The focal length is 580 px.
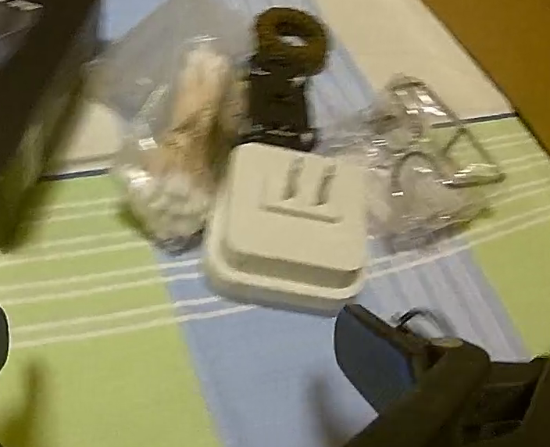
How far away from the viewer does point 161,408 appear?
19.1cm

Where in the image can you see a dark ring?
(289,46)

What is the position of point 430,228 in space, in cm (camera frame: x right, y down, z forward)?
(6.9, 0.3, 25.4)

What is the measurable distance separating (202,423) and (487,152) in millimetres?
223

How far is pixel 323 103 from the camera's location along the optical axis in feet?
0.996

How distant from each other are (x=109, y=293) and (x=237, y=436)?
0.071 metres

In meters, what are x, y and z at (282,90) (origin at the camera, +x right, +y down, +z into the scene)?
(0.004, -0.063, 0.274)

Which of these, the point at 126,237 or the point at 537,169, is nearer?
the point at 126,237

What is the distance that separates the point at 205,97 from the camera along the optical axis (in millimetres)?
227

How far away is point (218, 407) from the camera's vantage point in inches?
7.79

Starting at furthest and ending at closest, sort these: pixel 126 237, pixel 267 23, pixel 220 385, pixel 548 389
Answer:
pixel 267 23, pixel 126 237, pixel 220 385, pixel 548 389

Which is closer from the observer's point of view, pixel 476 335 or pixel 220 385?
pixel 220 385

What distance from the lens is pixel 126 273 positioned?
0.715ft

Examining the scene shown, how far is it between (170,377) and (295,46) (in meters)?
0.189

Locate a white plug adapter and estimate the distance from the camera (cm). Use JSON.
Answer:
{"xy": [285, 230], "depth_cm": 21.6}

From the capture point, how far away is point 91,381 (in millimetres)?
190

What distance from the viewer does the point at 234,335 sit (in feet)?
0.708

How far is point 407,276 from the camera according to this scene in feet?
0.833

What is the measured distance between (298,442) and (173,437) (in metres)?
0.044

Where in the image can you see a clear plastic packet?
(426, 151)
